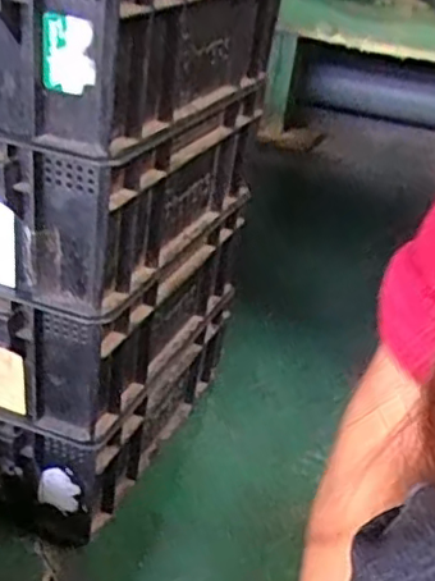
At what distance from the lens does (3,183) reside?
0.50 metres

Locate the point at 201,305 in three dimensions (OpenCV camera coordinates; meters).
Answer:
(-0.016, 0.017, 0.767)

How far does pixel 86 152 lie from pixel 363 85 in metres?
1.64

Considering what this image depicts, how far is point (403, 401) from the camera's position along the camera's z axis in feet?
0.95

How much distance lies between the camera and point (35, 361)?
22.06 inches

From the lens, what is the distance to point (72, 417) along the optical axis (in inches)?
22.77

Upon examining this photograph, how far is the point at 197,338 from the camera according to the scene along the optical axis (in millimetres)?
762

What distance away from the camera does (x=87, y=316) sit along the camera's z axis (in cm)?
52.7

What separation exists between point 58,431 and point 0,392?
0.06 metres

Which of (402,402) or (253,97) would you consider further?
(253,97)

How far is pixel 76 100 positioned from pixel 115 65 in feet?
0.12

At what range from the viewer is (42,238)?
0.51 m

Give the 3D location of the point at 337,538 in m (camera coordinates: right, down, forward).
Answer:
(0.051, 0.106, 0.314)

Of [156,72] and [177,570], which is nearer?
[156,72]

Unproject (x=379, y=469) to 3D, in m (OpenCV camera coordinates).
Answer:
(0.065, 0.071, 0.297)

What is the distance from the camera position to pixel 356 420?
32.9 cm

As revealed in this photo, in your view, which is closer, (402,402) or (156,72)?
(402,402)

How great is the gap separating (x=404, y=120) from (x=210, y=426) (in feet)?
4.56

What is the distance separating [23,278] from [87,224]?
0.07 m

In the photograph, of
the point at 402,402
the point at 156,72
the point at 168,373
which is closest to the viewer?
the point at 402,402

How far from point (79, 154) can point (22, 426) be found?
0.734 feet

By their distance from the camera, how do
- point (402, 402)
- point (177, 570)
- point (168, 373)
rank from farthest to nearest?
point (168, 373) > point (177, 570) > point (402, 402)

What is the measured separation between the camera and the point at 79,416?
0.57 m
